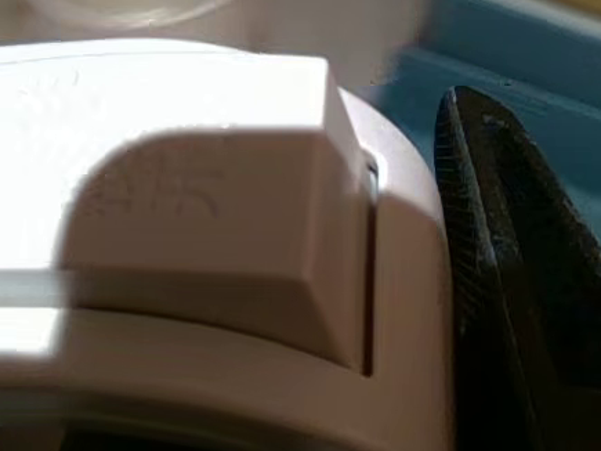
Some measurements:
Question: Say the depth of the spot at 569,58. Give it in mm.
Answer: approximately 333mm

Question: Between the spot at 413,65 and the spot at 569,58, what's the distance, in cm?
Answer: approximately 6cm

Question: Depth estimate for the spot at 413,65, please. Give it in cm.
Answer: approximately 36cm

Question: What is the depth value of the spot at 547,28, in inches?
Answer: approximately 13in

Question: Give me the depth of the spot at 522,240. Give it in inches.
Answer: approximately 3in

